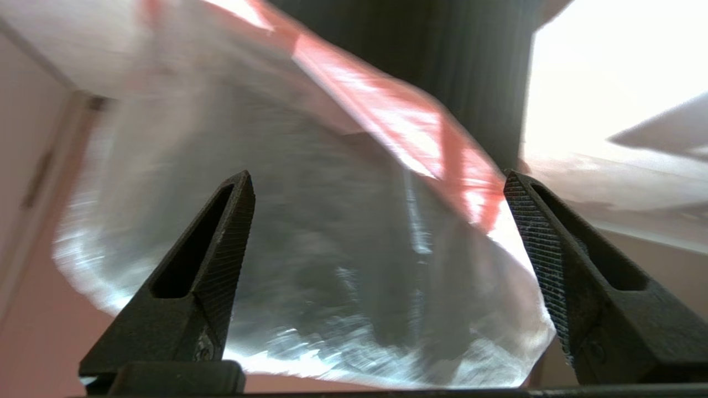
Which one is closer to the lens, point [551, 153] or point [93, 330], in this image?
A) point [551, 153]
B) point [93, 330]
A)
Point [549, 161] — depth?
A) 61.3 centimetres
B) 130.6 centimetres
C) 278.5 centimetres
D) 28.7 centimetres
A)
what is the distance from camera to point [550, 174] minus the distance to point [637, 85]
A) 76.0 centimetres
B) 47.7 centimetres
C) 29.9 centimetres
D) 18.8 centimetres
C)
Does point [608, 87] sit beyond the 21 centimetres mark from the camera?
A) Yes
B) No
A)
